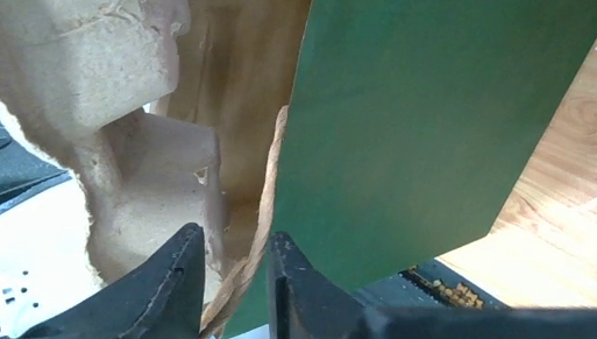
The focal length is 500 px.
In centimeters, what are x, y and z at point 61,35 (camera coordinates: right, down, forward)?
(-6.6, -3.7, 13.4)

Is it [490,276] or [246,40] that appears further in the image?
[490,276]

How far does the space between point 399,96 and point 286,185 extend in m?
0.069

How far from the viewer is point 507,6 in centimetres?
25.9

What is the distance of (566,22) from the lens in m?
0.313

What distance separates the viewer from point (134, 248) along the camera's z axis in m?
0.186

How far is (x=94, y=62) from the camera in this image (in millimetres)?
142

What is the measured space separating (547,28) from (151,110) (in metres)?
0.235

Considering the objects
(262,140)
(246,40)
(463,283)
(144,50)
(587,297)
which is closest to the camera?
(144,50)

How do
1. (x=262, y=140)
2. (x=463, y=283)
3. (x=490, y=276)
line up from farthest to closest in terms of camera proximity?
(x=463, y=283)
(x=490, y=276)
(x=262, y=140)

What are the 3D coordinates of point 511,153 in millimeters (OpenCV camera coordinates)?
(150, -12, 369)

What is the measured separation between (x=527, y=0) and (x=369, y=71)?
0.113 meters

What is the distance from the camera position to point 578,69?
36.8 centimetres

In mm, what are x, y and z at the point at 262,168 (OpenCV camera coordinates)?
(-27, -1, 356)

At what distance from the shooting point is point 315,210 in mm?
244

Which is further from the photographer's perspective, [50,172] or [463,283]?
[463,283]

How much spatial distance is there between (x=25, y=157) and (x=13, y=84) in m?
0.057

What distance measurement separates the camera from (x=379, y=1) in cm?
19.8

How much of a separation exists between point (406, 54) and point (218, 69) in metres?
0.124

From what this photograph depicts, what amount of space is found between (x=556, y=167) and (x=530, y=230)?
0.055m

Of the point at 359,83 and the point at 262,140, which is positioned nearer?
the point at 359,83

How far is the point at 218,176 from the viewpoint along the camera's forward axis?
0.218 metres

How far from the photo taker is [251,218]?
32.4 cm
